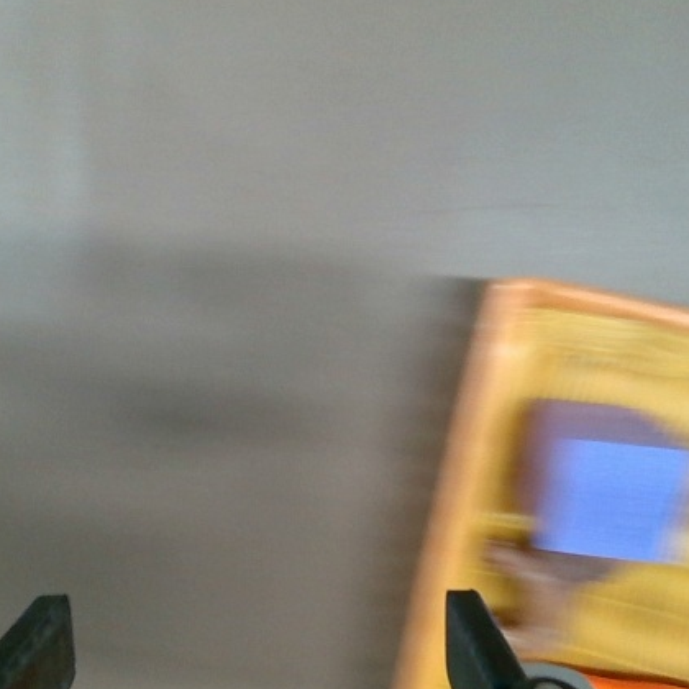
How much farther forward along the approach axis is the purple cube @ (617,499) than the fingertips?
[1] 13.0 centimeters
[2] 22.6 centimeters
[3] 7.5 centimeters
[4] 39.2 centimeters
[1] 13.0 centimeters

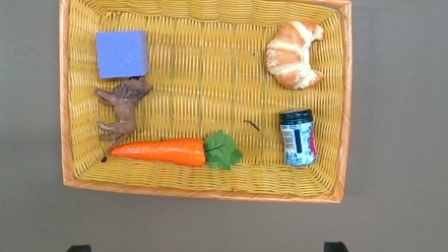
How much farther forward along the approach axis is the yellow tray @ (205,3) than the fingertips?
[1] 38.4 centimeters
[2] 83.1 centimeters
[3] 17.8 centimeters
[1] 38.4 centimeters

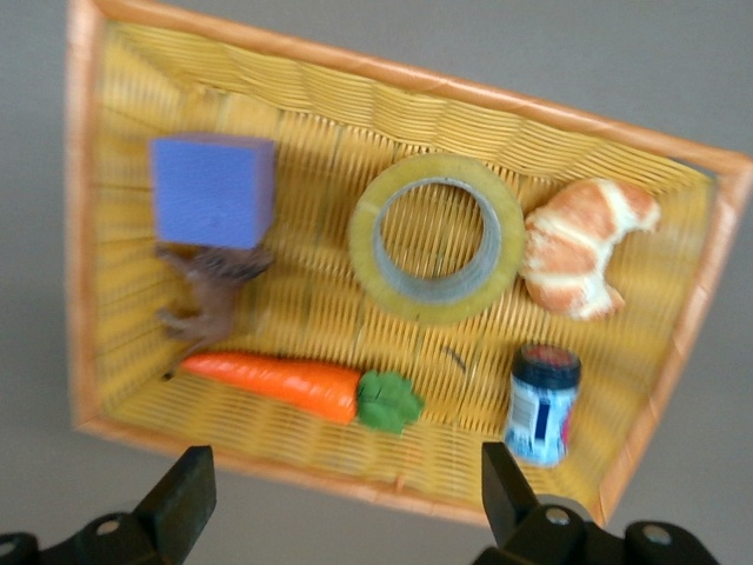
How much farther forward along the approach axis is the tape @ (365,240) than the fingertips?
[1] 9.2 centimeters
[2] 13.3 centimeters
[2] 13.3 centimeters

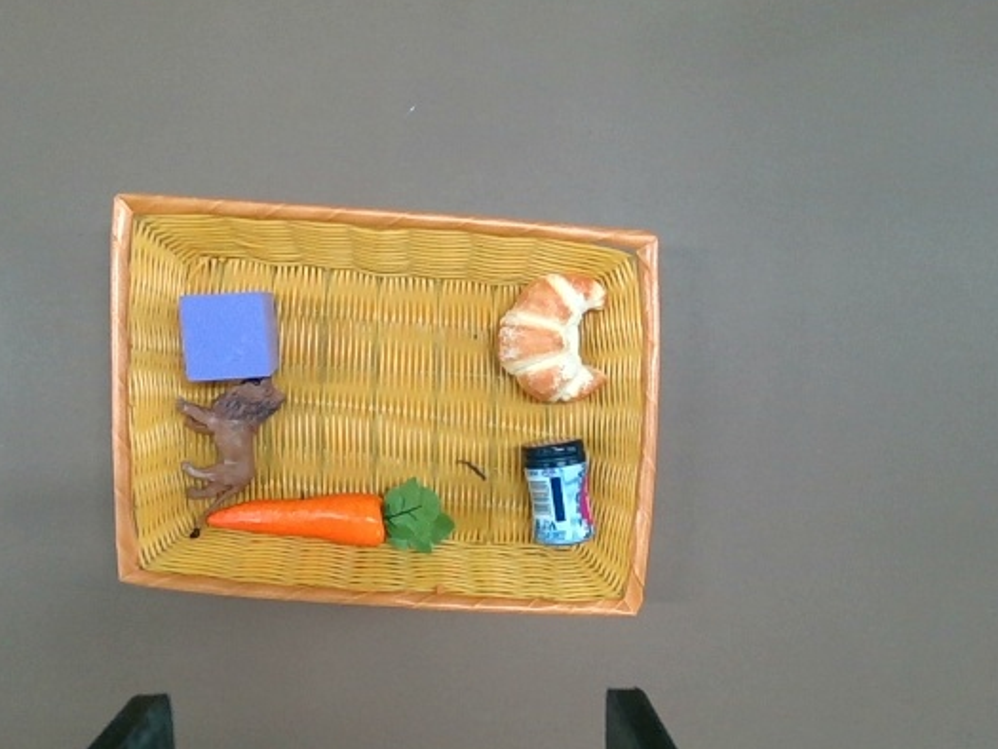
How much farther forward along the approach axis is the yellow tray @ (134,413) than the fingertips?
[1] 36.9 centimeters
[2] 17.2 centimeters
[1] 36.9 centimeters

